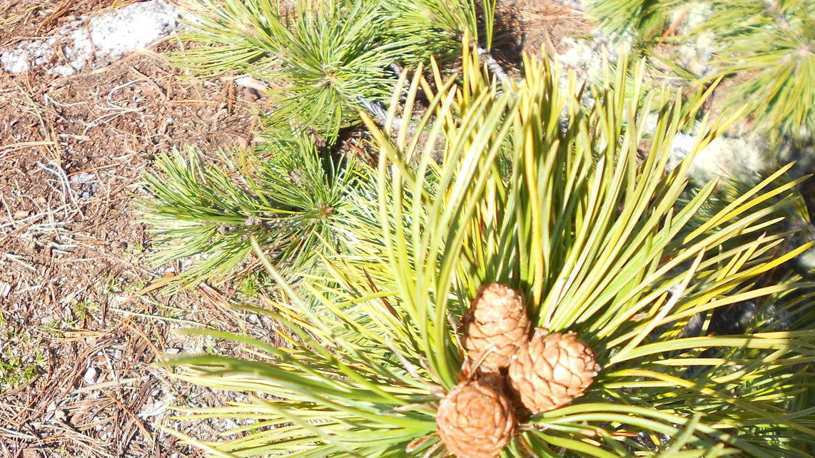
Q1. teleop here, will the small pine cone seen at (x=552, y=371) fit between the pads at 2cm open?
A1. No

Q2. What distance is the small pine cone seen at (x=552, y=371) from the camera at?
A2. Roughly 29cm

